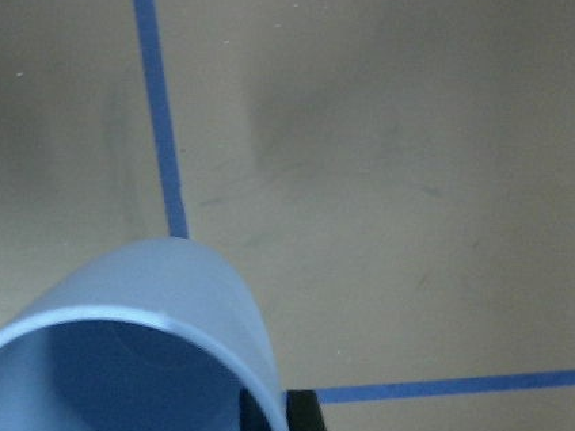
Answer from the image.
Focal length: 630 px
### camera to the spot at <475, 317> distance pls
34.1 cm.

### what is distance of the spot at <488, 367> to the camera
35.1 cm.

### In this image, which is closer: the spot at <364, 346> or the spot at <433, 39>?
The spot at <433, 39>.

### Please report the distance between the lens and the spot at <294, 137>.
30.8 cm.

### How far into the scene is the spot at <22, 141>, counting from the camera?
30.3 cm.

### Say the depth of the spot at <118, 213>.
31.6 cm.

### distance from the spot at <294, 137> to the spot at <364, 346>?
12.0 cm.

